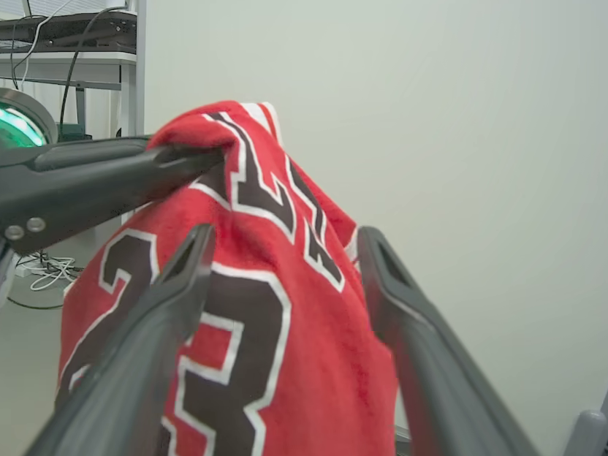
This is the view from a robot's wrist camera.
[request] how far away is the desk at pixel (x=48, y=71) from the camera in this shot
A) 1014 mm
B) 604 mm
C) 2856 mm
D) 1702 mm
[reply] A)
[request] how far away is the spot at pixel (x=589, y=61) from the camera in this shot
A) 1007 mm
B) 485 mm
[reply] B)
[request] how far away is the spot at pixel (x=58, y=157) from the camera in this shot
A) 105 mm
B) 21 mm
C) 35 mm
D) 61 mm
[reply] A)
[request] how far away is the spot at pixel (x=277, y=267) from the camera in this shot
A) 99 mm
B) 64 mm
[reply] A)
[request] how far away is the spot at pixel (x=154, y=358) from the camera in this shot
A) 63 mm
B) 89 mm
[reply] A)
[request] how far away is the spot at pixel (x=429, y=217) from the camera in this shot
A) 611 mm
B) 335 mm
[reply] A)
